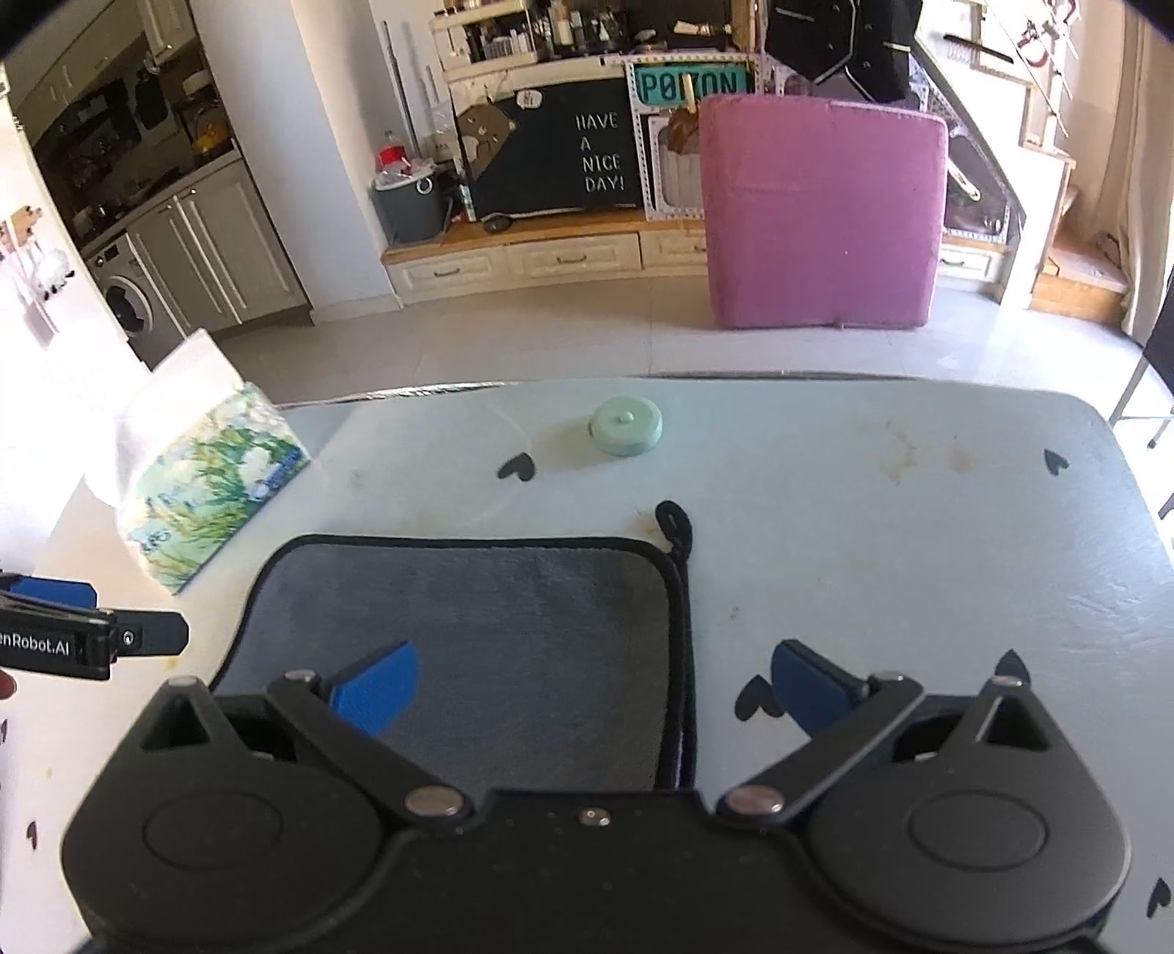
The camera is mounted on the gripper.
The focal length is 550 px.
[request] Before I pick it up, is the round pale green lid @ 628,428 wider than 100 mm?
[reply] no
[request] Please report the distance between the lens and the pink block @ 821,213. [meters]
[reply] approx. 1.31 m
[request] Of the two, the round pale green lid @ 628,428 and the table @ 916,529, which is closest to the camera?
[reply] the table
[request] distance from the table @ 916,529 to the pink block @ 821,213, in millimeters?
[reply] approx. 1394 mm
